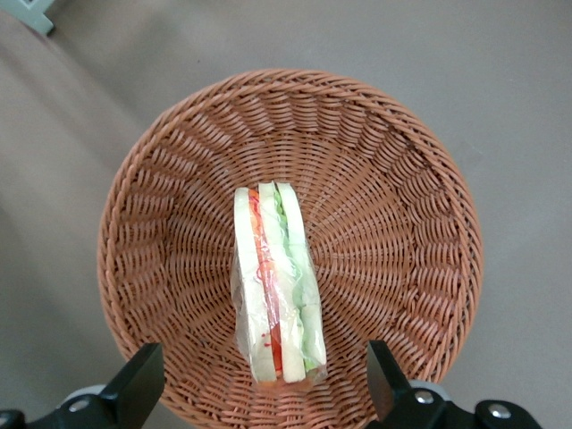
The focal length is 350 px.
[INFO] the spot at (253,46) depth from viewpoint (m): 0.301
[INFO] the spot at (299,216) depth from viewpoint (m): 0.235
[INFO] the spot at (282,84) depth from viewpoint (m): 0.246
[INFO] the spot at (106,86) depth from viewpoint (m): 0.305
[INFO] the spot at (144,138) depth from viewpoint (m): 0.253
